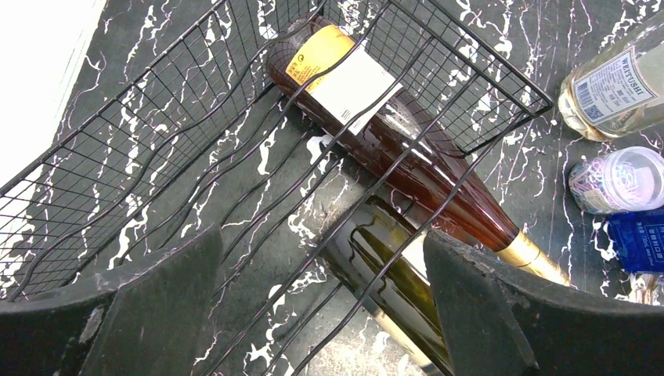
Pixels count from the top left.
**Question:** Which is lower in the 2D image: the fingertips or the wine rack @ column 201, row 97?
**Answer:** the fingertips

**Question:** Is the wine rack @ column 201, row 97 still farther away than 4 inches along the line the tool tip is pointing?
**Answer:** yes

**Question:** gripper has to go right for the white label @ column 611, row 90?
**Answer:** yes

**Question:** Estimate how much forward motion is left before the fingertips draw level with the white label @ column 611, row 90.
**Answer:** approx. 7.2 inches

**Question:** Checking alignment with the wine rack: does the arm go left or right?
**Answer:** left

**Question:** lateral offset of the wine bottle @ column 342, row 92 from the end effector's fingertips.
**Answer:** 0.6 inches right

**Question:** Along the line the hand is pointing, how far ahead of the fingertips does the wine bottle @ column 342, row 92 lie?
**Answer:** approx. 6.0 inches

